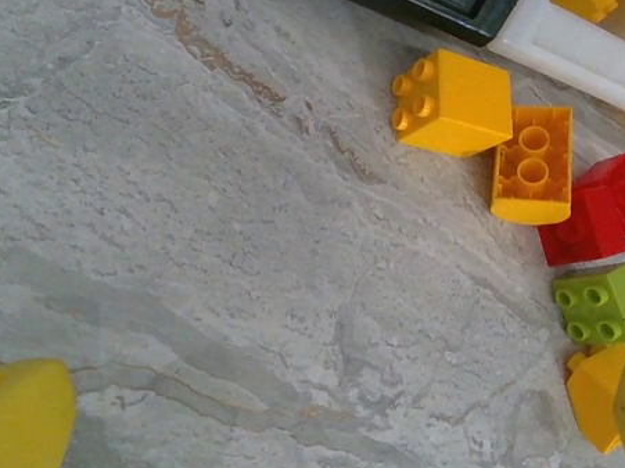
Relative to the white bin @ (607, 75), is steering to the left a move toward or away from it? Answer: Away from
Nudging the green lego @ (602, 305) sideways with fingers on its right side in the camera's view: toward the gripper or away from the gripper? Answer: Toward the gripper
